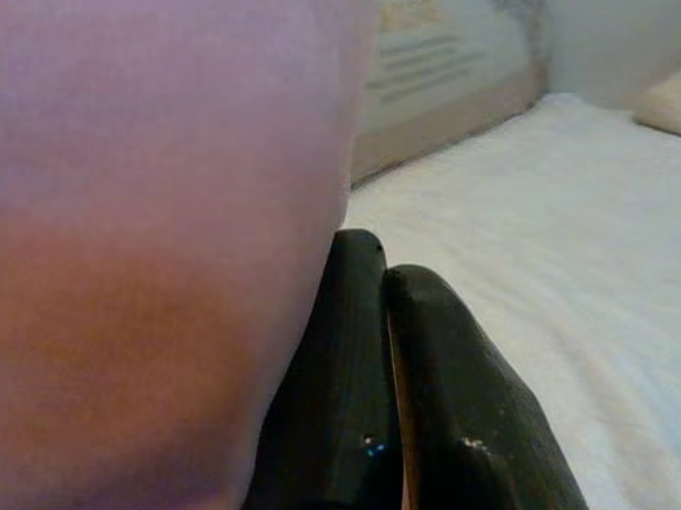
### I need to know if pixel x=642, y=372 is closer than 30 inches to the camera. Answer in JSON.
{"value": true}

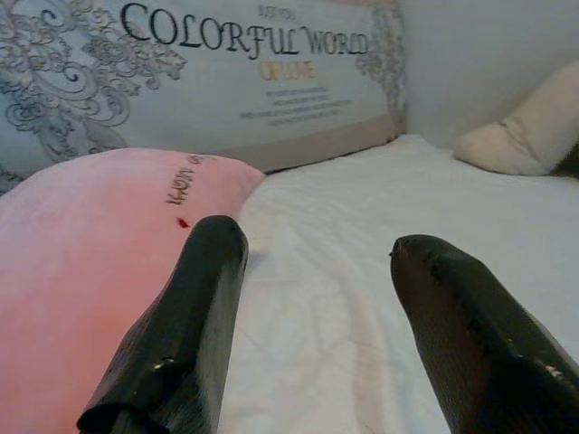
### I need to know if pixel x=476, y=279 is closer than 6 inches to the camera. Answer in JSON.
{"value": true}

